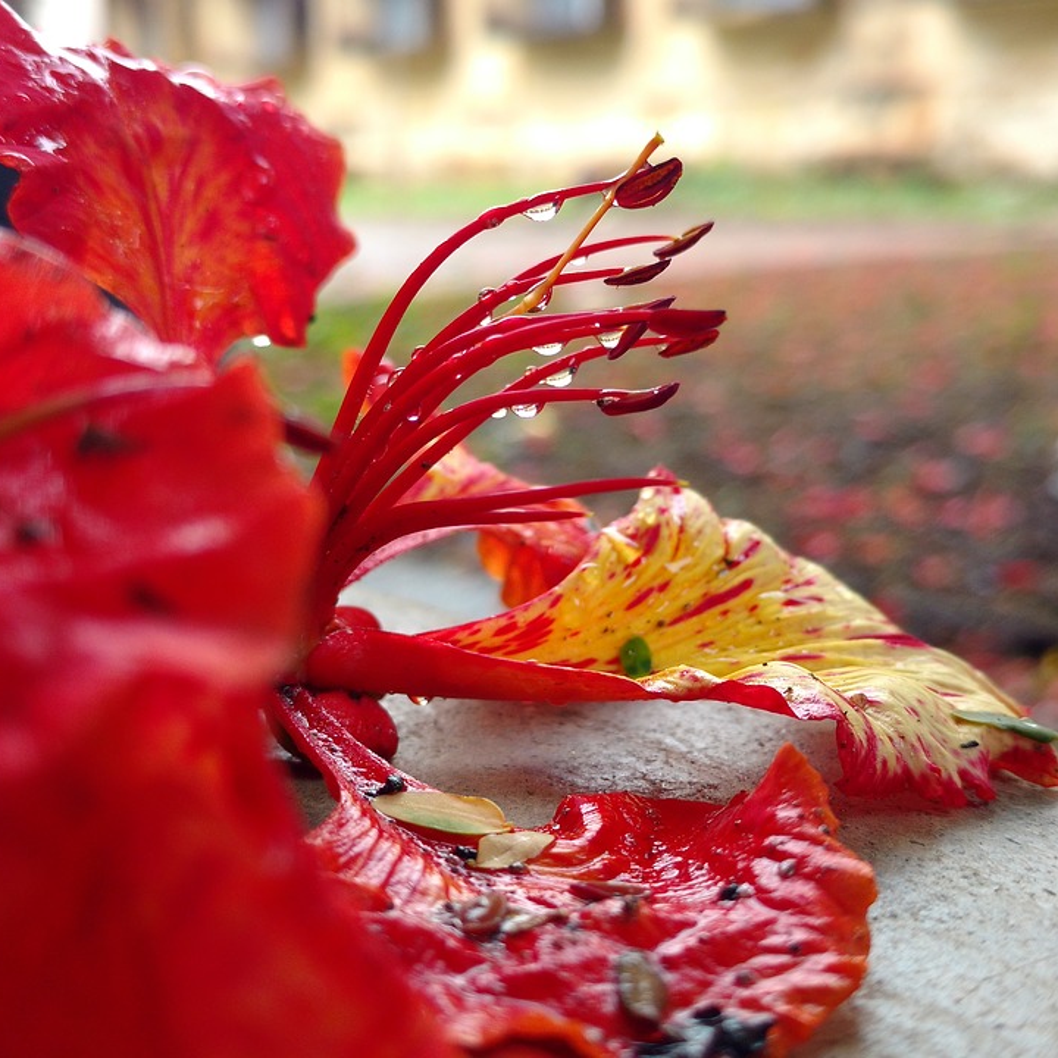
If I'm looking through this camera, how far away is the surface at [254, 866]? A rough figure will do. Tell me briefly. Somewhere near 9cm.
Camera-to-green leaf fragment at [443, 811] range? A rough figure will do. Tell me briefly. The camera is 14cm from the green leaf fragment at [443, 811].
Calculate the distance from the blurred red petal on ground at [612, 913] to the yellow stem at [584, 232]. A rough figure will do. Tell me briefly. Best guess: 5cm.
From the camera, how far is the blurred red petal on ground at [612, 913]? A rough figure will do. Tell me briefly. It's about 12cm away.
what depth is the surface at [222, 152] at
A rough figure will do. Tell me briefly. Somewhere near 15cm.
